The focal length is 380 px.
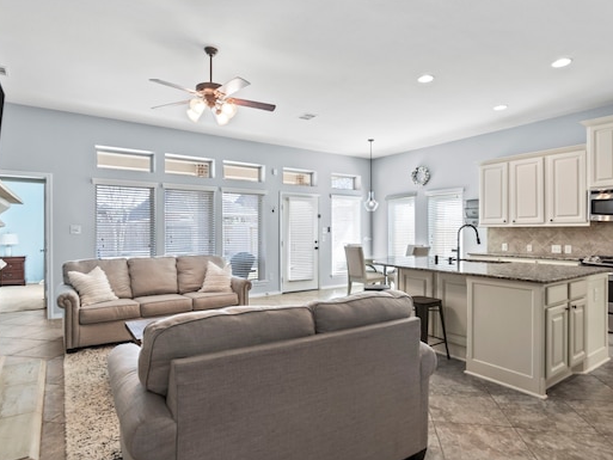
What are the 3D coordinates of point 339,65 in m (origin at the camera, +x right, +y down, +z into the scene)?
(0.34, -1.69, 3.90)

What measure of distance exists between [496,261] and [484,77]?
2708 millimetres

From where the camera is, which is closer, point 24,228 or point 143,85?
point 143,85

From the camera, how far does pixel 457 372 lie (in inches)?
130

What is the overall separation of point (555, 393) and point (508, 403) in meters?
0.46

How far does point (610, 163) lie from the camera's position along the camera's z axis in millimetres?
4597

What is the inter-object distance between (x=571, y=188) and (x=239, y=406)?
532cm

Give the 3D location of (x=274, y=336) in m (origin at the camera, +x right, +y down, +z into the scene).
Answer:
(-0.13, 0.44, 1.56)

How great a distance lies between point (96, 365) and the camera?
3484mm

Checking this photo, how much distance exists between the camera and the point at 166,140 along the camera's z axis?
616 centimetres

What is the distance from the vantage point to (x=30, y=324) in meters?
4.98

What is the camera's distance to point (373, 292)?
2040mm

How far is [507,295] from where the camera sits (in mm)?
2944

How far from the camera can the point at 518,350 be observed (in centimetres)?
289

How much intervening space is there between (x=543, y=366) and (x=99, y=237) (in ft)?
18.7

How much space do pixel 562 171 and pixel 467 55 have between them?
2.51 metres

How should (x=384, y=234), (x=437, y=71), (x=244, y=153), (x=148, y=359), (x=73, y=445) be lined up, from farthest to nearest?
1. (x=384, y=234)
2. (x=244, y=153)
3. (x=437, y=71)
4. (x=73, y=445)
5. (x=148, y=359)

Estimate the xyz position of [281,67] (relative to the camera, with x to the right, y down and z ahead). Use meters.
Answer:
(-0.26, -1.69, 3.96)

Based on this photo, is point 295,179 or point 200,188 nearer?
point 200,188

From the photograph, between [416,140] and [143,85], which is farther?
[416,140]

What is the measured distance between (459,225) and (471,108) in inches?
88.6

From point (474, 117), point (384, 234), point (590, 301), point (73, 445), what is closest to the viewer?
point (73, 445)

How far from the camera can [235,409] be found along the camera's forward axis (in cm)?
142
